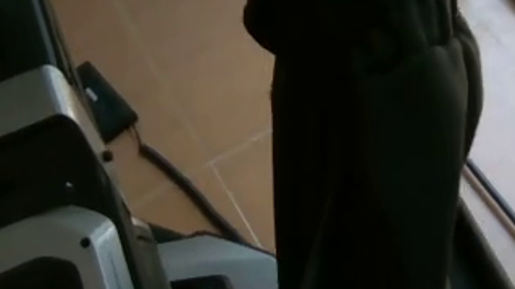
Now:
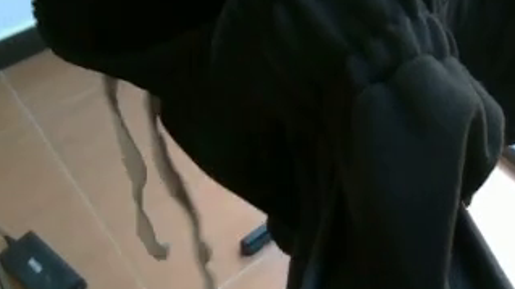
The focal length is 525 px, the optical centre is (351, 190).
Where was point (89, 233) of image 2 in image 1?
[141, 70]
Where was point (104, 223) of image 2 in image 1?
[155, 62]
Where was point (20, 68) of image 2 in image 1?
out of view
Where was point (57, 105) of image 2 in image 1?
out of view
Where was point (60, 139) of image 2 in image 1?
out of view
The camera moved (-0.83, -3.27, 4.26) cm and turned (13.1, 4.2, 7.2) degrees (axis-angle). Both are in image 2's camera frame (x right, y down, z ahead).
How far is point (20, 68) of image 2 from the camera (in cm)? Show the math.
Match in image 1: out of view, so can't triangulate
Depth by eye: about 159.5 cm
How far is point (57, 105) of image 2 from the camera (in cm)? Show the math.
Match in image 1: out of view, so can't triangulate
Depth by eye: about 150.8 cm
